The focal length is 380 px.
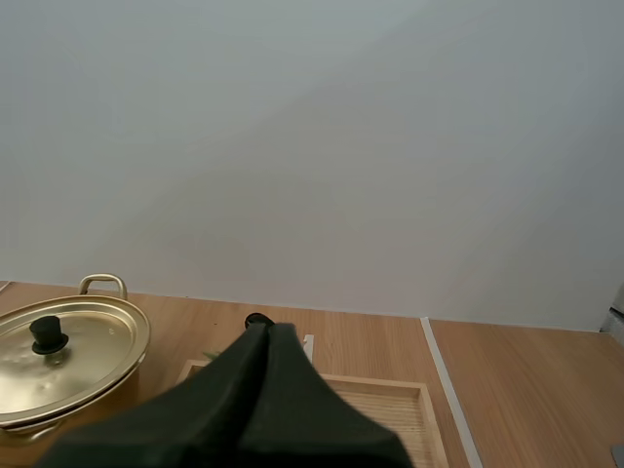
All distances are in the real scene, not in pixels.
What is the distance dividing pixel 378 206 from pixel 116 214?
354 millimetres

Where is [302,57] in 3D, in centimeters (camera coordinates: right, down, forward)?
(-1.3, -19.9, 41.4)

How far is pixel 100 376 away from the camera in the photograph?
0.322 m

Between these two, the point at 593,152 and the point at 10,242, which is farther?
the point at 10,242

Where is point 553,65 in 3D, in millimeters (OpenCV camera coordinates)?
(259, -187, 405)

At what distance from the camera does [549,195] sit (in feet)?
1.530

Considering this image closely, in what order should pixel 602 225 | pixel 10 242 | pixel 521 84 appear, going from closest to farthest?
pixel 521 84, pixel 602 225, pixel 10 242

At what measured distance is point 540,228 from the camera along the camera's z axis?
486mm

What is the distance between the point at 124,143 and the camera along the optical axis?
46.9 centimetres

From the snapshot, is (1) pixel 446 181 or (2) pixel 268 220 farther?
(2) pixel 268 220

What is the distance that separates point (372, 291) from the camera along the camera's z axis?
1.770 ft

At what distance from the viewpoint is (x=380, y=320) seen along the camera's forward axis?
54.3cm

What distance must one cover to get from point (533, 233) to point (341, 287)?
0.264 m

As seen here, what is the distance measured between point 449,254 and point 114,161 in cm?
45.6

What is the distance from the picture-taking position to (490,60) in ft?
1.333

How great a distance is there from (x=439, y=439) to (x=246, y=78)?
0.421 meters

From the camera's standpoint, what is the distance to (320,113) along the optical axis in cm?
44.0

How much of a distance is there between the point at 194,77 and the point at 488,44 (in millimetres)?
326

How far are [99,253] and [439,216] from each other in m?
0.476

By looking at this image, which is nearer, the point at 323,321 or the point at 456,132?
the point at 456,132

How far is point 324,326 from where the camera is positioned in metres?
0.523

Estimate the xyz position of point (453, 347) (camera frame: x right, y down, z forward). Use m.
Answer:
(0.184, 0.145, 0.496)

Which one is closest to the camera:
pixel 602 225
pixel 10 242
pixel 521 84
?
pixel 521 84
